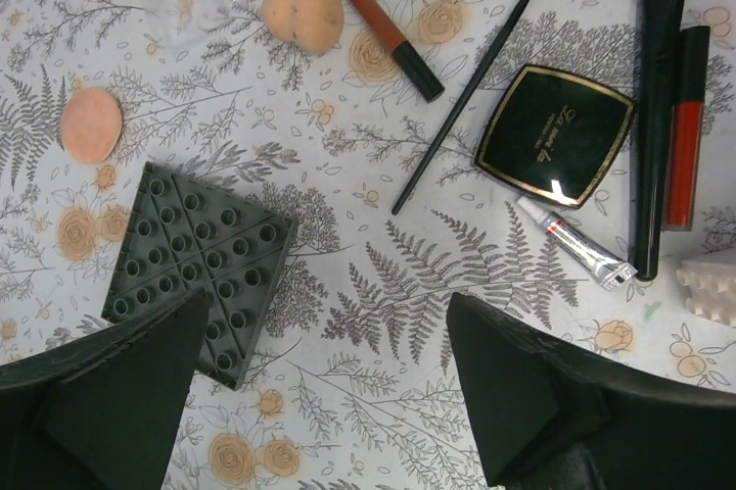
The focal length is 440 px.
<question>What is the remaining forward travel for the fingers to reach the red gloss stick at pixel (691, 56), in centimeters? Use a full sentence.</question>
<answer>The gripper's remaining advance to be level with the red gloss stick at pixel (691, 56) is 13.6 cm.</answer>
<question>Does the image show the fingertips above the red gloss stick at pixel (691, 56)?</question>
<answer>No.</answer>
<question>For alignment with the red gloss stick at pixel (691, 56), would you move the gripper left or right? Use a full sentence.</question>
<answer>For alignment with the red gloss stick at pixel (691, 56), the direction of travel is right.</answer>
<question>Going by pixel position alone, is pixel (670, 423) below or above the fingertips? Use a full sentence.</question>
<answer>In the picture, pixel (670, 423) is below the fingertips.</answer>
